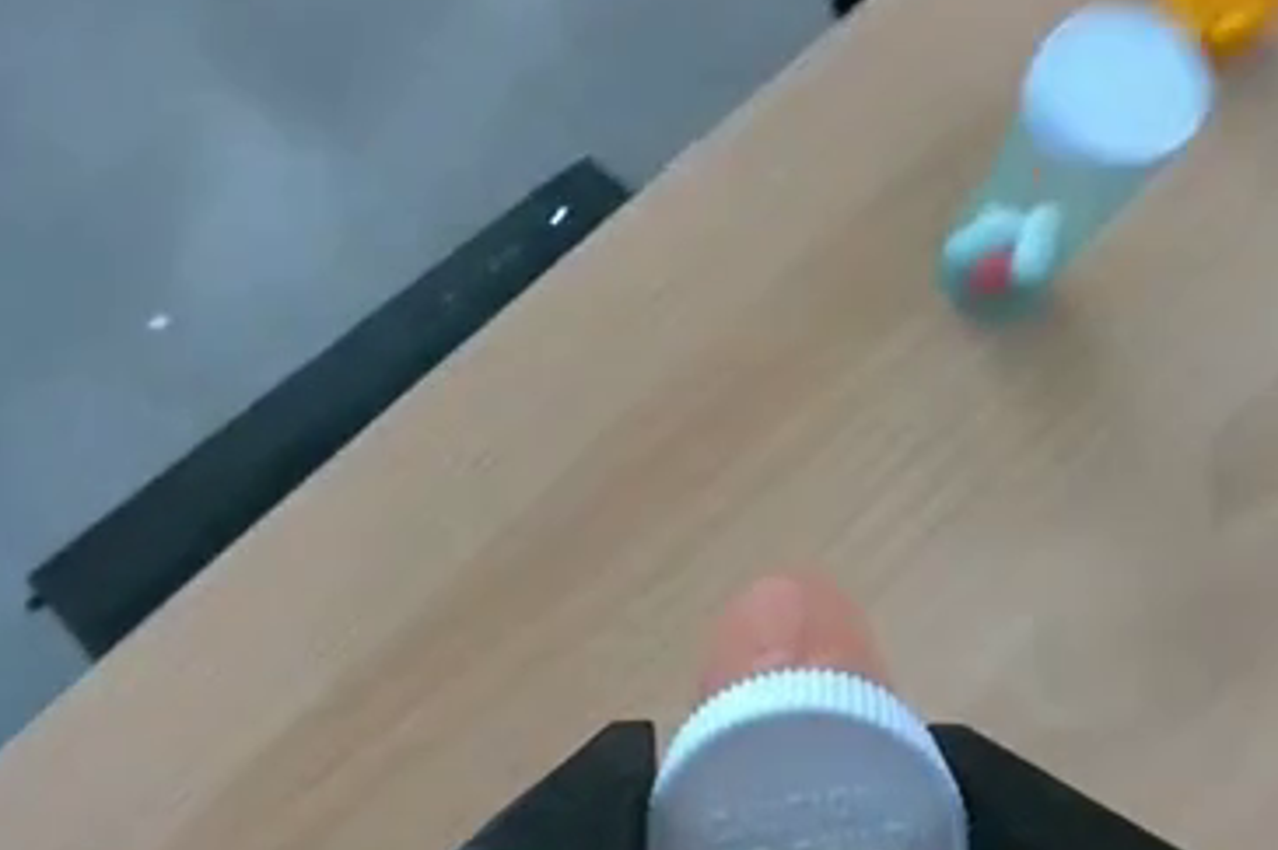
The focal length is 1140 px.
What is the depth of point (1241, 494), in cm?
22.3
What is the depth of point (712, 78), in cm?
130.7
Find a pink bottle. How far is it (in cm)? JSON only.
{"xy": [796, 820], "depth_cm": 8.9}
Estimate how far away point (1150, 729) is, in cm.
21.4
